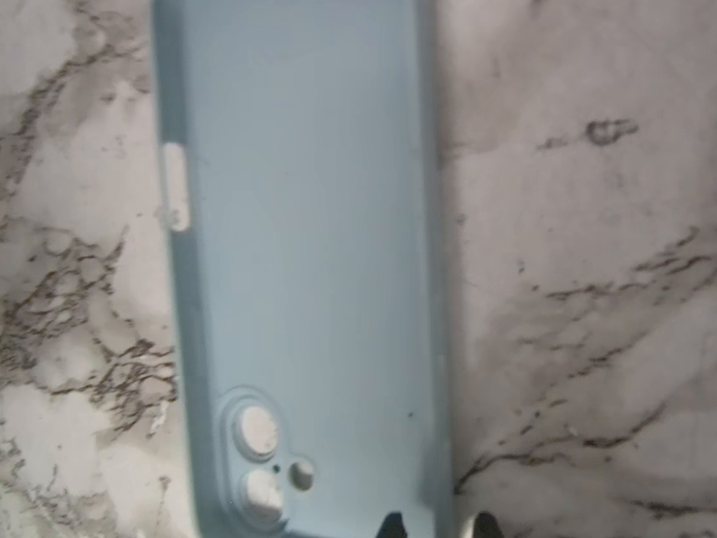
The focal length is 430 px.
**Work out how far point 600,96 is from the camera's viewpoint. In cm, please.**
Around 8 cm.

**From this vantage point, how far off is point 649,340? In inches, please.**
Roughly 3 in.

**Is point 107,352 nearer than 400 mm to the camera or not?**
Yes.

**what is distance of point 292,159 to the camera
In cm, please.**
11 cm or so.

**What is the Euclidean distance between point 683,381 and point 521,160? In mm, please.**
52 mm or so.

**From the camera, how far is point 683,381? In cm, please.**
I'd estimate 7 cm.

